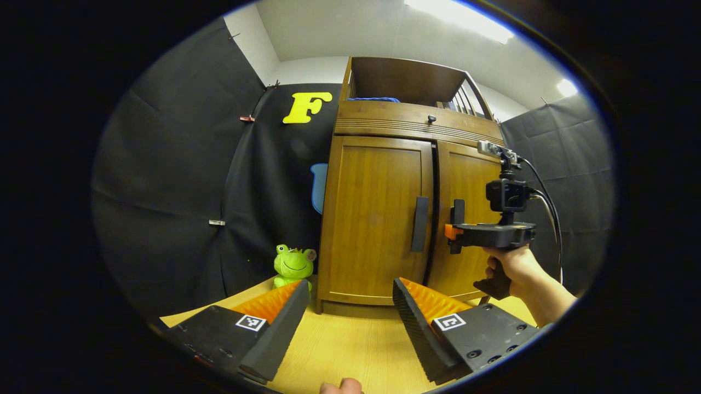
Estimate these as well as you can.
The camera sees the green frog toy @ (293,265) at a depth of 52 cm.
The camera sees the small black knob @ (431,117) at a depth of 42 cm.
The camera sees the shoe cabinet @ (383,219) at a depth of 43 cm.
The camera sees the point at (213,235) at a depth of 71 cm.
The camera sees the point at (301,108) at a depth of 96 cm.
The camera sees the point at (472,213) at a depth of 40 cm.
